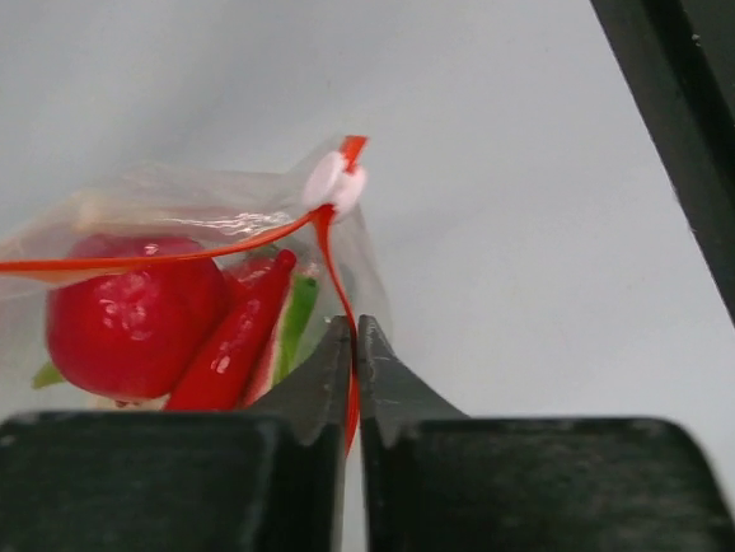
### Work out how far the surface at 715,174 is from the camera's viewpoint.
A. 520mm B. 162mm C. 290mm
C

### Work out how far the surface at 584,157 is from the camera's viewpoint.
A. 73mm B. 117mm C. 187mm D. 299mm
D

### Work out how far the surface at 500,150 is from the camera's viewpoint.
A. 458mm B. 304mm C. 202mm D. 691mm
B

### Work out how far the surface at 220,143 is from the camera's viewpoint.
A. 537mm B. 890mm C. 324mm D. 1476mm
C

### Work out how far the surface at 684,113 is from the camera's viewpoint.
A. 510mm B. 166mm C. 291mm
C

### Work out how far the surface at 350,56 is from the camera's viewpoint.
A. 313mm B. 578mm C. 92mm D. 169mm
A

